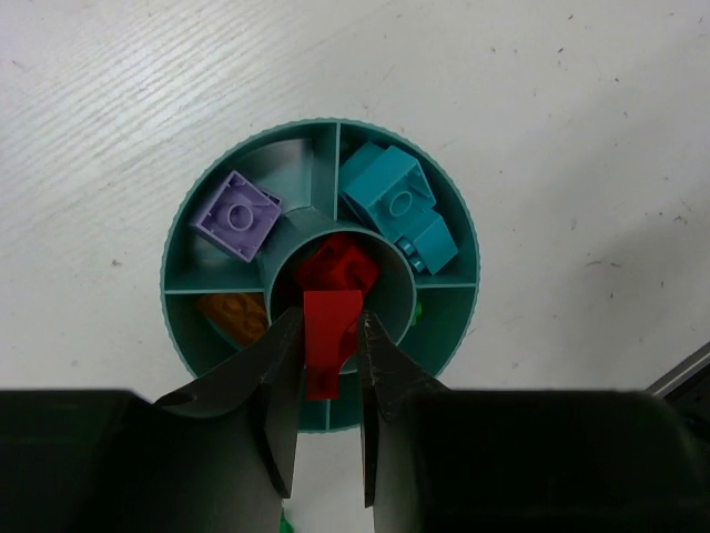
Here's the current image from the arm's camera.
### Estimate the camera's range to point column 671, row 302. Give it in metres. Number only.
0.374

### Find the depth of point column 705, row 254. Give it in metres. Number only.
0.370

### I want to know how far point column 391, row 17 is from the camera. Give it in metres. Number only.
0.270

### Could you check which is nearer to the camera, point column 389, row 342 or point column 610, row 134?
point column 389, row 342

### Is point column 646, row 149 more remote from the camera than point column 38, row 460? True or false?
True.

